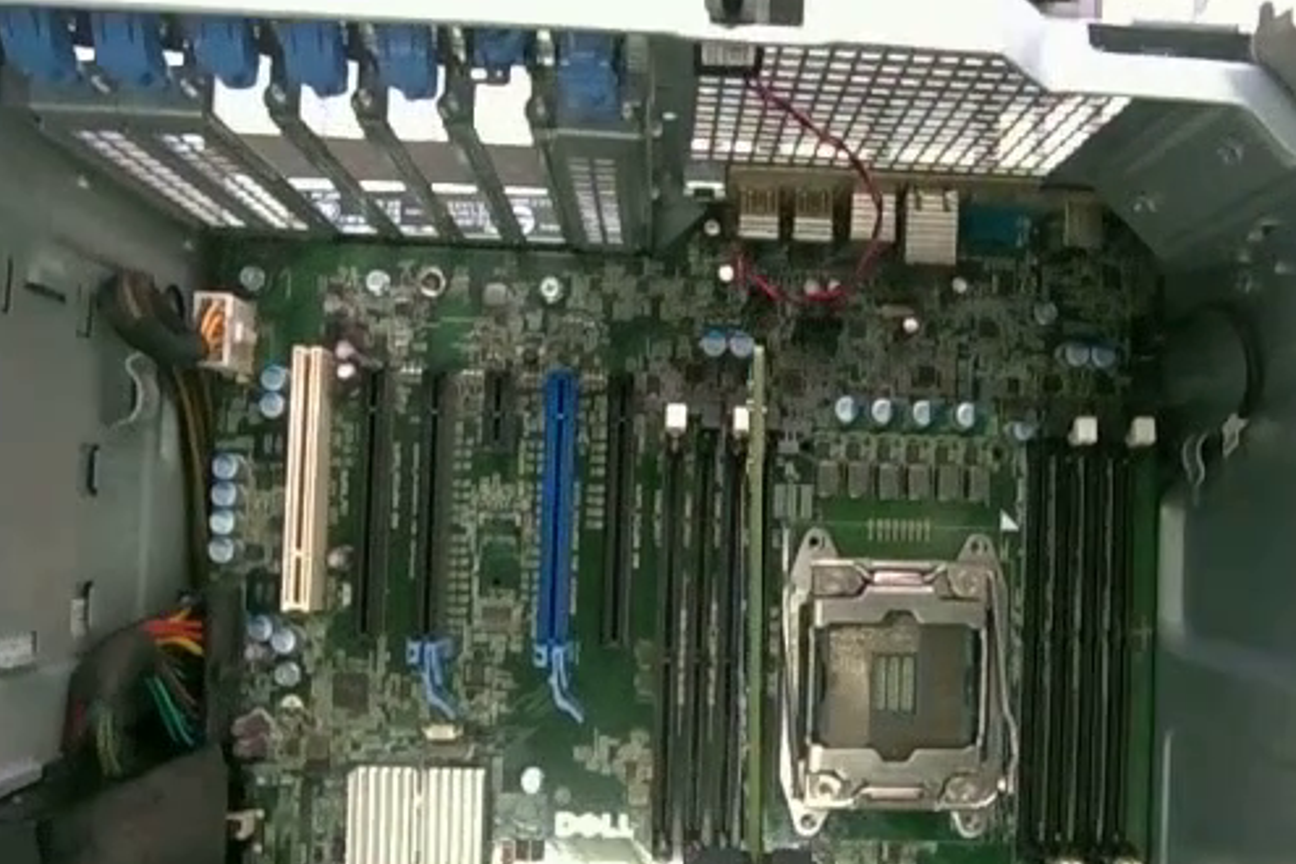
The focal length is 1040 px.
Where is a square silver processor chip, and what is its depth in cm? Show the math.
Position in the image: (894, 692)
Endpoints: (898, 561), (898, 807)
Apparent size = 807 - 561 = 246 px
True size ≈ 8.3 cm
Depth = focal length * true size / apparent size = 1040 * 8.3 / 246 = 35.1 cm
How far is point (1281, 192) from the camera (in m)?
0.248
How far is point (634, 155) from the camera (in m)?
0.255
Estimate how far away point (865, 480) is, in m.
0.348
